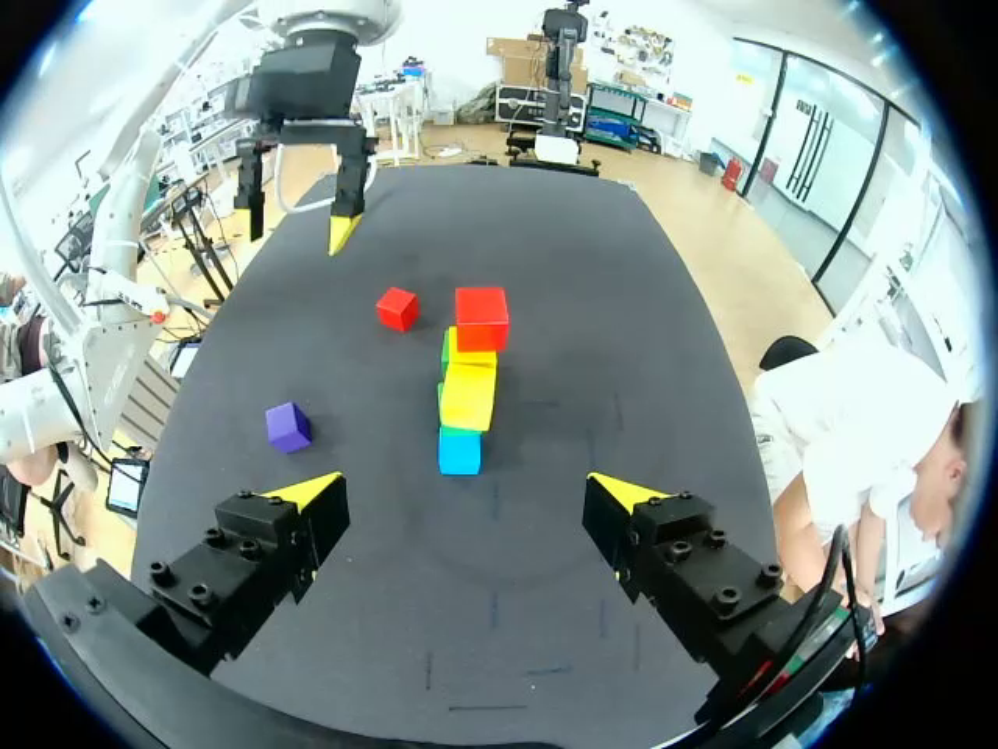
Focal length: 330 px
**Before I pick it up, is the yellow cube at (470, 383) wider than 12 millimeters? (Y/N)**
Y

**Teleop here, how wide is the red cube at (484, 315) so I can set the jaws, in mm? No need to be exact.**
Maybe 29 millimeters.

